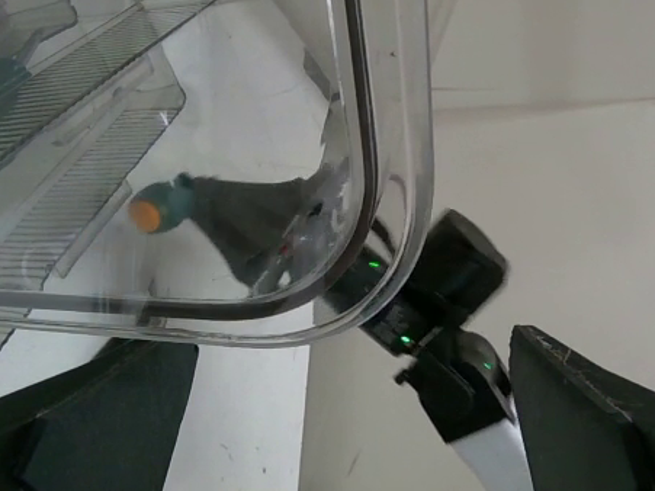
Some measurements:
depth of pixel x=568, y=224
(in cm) 87.8
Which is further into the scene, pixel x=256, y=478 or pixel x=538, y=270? pixel x=538, y=270
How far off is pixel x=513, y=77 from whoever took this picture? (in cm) 86.3
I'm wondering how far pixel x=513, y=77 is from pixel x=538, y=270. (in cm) 30.1
